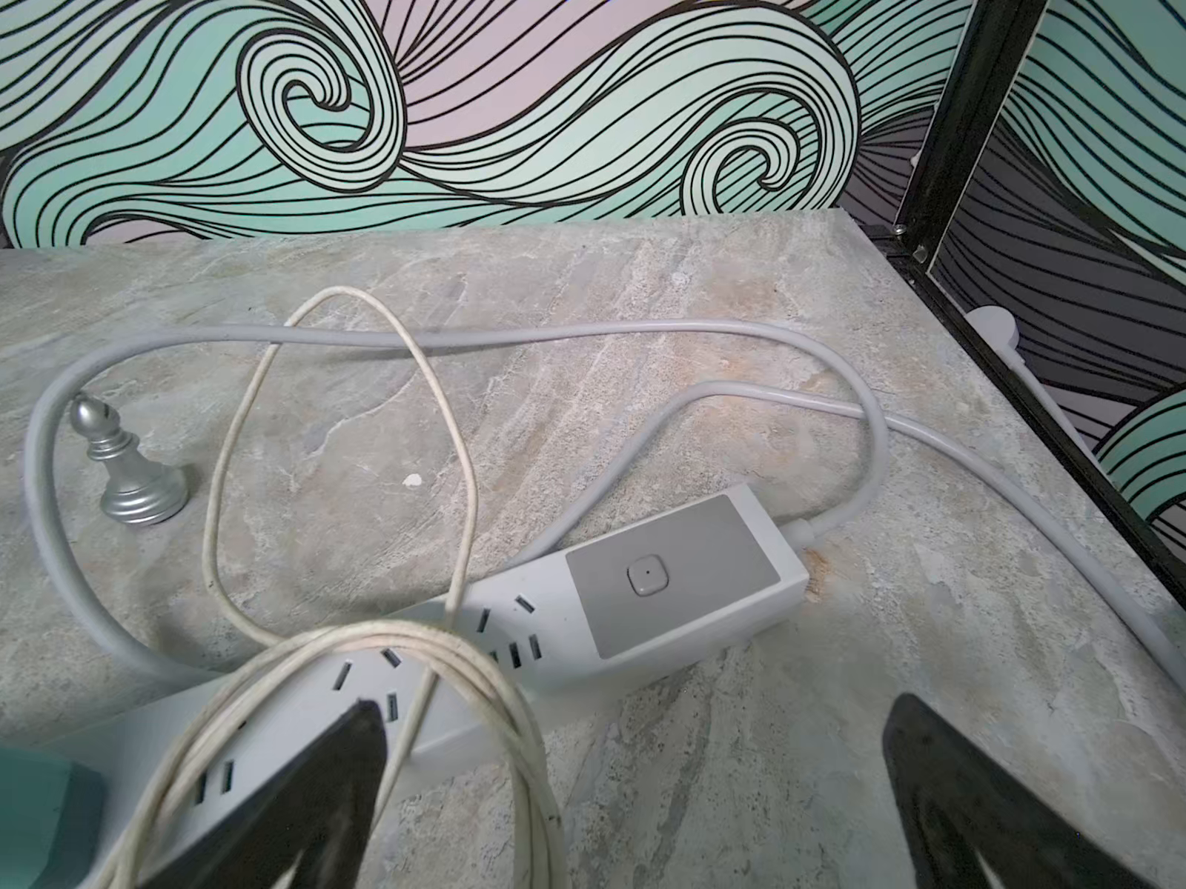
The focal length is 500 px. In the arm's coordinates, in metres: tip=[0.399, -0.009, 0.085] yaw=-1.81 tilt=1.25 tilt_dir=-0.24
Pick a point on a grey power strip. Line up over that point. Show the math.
Grey power strip: at (618, 609)
Spot straight below the gripper: (618, 819)
Gap right in the image ≈ -0.002 m
Gap up in the image ≈ 0.049 m
Image right, in the arm's axes = (cos(yaw), sin(yaw)) = (cos(-1.81), sin(-1.81)) = (-0.237, -0.972)
Image up, in the arm's axes = (-sin(yaw), cos(yaw)) = (0.972, -0.237)
Move = gap right * image right + gap up * image up = -0.002 * (-0.237, -0.972) + 0.049 * (0.972, -0.237) = (0.048, -0.010) m
Target = tip + move = (0.399, -0.009) + (0.048, -0.010) = (0.447, -0.019) m
Length of the move = sqrt(0.048^2 + (-0.010)^2) = 0.049 m
Lined up before moving (within 0.02 m)? 0.049 >= 0.02, so no
